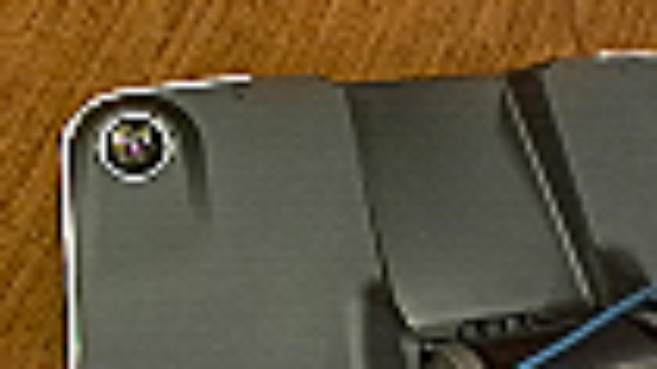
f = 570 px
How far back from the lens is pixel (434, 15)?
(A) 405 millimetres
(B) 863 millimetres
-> B
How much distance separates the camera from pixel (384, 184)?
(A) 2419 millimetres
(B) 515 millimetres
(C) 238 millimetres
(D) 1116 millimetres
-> B
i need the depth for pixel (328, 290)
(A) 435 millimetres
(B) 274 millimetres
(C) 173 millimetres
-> A
